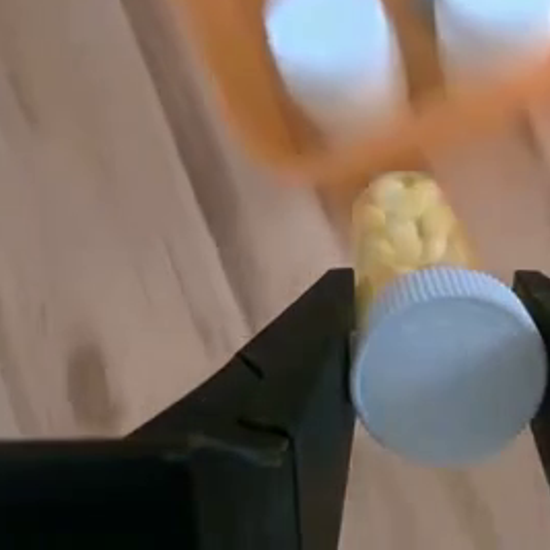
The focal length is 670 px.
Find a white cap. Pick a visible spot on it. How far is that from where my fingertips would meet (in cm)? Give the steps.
Where the fingertips would meet: at (441, 295), depth: about 10.9 cm
White cap: at (448, 373), depth: about 8.5 cm
Forward = object depth - fingertip depth = 8.5 - 10.9 = -2.4 cm
Right of the fingertips: about -0.2 cm
Down from the fingertips: about 0.6 cm
Straight-line distance = sqrt(forward^2 + right^2 + down^2) = sqrt((-2.4)^2 + (-0.2)^2 + 0.6^2) = 2.5 cm
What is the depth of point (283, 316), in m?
0.087
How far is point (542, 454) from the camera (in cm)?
9.0
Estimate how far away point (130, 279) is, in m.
0.261
